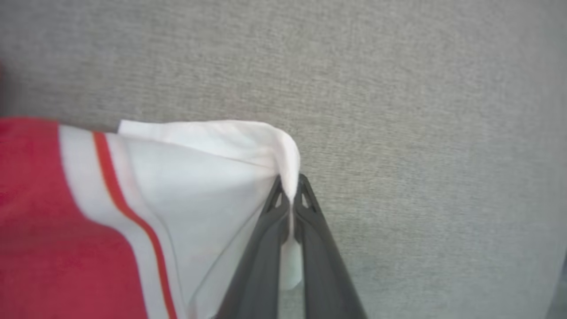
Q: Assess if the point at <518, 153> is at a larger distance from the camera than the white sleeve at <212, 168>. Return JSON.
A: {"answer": true}
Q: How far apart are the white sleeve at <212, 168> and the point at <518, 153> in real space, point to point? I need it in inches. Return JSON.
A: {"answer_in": 7.7}
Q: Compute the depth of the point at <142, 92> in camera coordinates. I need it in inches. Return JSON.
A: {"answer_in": 3.6}
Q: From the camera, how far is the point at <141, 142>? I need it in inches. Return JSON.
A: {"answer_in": 3.6}
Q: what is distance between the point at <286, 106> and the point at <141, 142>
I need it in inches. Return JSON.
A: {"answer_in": 2.6}
